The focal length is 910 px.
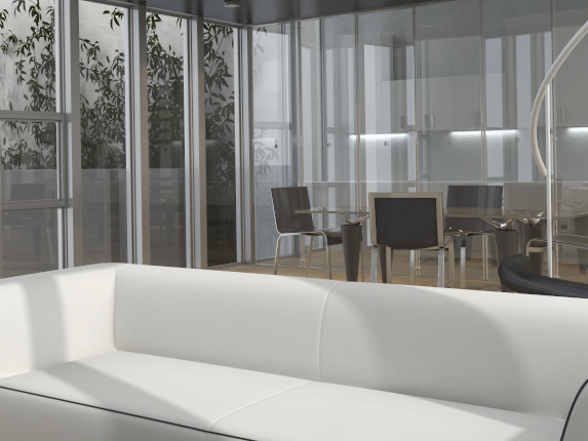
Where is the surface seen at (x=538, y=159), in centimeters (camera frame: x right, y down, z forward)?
(114, -29, 438)

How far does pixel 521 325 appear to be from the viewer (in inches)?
118

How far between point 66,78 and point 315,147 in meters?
2.96

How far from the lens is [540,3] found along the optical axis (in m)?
8.39

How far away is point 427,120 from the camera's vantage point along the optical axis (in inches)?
357

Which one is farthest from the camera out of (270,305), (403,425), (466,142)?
(466,142)

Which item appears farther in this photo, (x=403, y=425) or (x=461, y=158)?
(x=461, y=158)

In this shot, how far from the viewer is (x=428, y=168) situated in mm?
9086

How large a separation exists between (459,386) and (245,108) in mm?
7435

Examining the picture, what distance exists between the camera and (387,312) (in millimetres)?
3239

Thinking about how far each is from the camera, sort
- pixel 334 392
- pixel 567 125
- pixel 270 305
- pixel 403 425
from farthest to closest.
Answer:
pixel 567 125
pixel 270 305
pixel 334 392
pixel 403 425

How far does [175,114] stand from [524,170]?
11.3 ft

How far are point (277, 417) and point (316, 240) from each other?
23.0 feet

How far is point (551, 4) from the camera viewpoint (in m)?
8.34

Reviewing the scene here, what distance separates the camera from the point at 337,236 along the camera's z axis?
26.3 feet

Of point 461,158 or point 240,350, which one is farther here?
point 461,158

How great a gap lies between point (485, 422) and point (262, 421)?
66cm

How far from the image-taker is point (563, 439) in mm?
2214

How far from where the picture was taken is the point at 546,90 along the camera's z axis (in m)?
3.86

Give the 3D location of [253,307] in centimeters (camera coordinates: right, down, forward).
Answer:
(-16, 33, 353)

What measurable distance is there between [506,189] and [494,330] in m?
5.88

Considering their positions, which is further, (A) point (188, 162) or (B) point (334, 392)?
(A) point (188, 162)

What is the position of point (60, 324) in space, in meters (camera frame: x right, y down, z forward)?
(-0.95, 0.42, 3.65)
